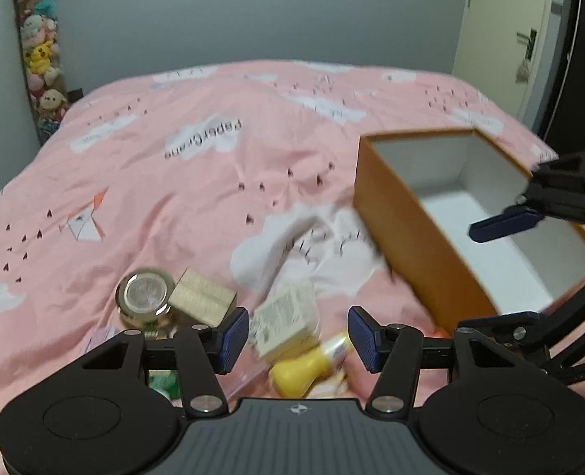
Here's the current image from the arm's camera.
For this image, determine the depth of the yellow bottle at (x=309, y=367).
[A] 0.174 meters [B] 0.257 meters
B
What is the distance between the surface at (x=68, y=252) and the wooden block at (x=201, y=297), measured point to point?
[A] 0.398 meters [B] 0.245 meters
B
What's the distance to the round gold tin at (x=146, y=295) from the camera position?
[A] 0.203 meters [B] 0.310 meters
B
